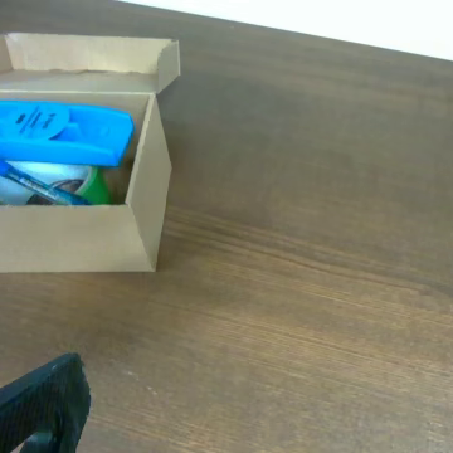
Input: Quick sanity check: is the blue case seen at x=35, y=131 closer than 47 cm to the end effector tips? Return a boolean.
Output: True
